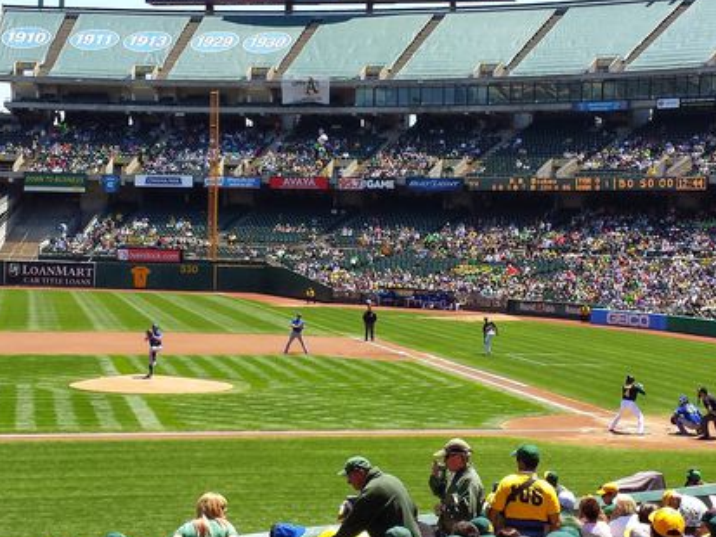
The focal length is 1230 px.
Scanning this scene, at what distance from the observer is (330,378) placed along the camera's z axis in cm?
3691

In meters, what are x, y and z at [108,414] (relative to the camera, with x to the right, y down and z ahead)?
(-5.88, 3.46, 29.20)

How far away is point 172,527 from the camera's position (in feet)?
61.0

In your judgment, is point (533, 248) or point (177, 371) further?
point (533, 248)

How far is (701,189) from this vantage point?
6988 cm

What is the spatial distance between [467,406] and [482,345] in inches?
613

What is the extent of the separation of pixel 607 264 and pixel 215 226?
25104 mm

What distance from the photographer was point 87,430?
88.6ft

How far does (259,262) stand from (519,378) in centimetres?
3844

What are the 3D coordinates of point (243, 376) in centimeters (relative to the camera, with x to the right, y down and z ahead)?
(-344, 326, 3712)

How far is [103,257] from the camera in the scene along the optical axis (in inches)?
3131

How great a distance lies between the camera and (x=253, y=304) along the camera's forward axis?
65.7 metres

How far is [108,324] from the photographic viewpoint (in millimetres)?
52423

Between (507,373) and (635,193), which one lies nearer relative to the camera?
(507,373)

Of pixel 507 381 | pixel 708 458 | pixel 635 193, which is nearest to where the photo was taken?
pixel 708 458

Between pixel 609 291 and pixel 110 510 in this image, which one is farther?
pixel 609 291

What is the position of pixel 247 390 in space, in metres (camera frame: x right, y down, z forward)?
(-3.05, 3.38, 34.05)

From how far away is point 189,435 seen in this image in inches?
1049

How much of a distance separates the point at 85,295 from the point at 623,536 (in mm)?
59098

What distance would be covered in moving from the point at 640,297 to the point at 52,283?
35299mm

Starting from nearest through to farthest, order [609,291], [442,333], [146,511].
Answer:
1. [146,511]
2. [442,333]
3. [609,291]

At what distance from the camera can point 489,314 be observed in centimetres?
6385

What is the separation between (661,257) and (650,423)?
37275 millimetres
